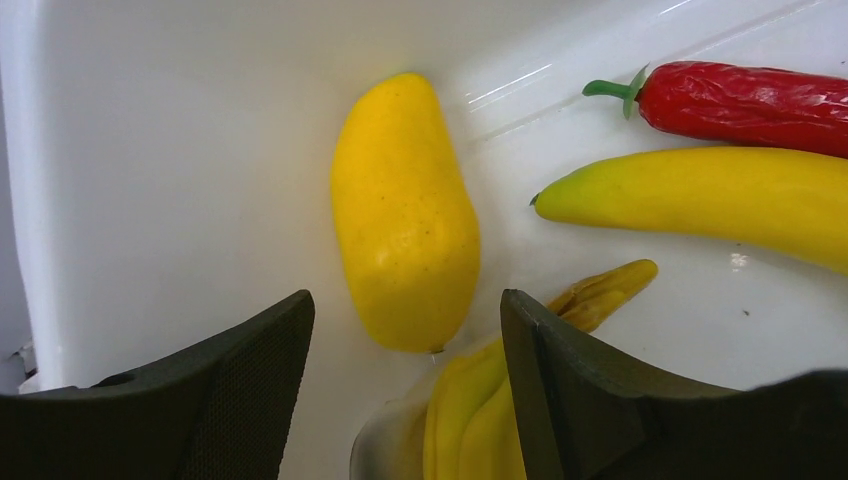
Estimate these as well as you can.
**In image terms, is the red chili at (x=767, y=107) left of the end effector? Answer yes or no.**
No.

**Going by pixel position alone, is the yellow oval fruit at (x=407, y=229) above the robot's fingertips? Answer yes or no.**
Yes.

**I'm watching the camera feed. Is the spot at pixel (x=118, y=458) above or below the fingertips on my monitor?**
Below.

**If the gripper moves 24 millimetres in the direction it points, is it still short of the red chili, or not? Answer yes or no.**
Yes.

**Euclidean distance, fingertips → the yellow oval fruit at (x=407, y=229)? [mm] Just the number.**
31

